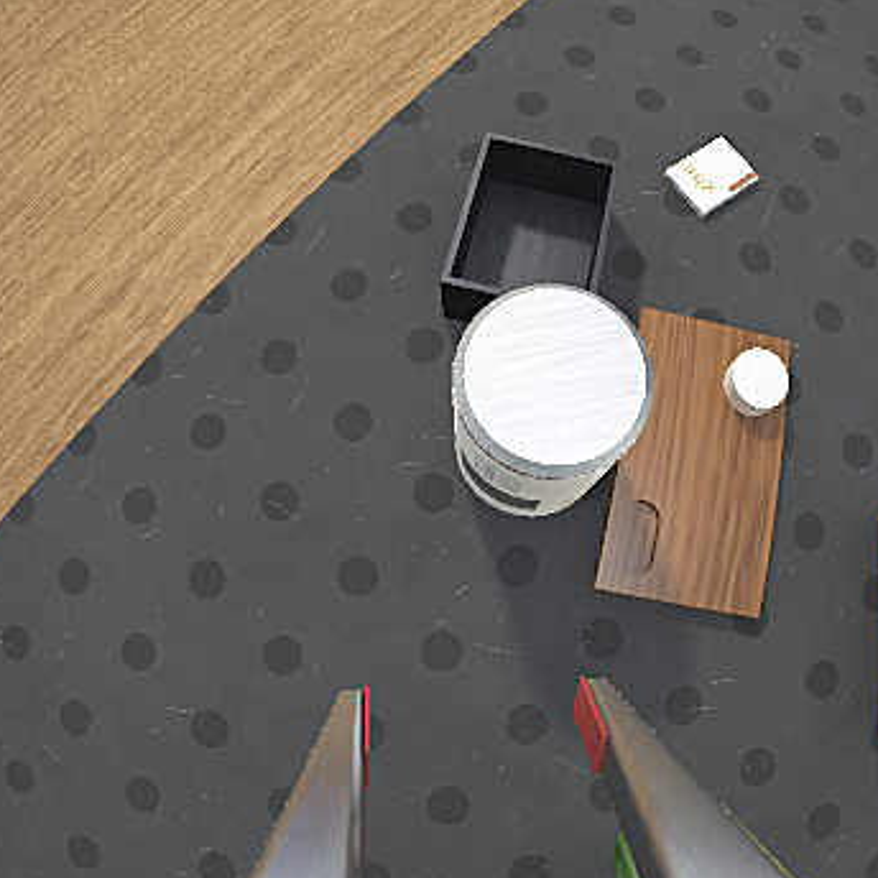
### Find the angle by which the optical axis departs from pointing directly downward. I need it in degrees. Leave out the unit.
14

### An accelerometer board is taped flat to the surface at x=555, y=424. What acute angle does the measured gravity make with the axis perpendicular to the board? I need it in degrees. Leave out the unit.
0

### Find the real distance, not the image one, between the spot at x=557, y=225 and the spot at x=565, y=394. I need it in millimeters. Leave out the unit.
169

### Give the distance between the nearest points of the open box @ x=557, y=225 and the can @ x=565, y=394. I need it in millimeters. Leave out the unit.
18

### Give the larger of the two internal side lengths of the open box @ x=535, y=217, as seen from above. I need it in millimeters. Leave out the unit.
85

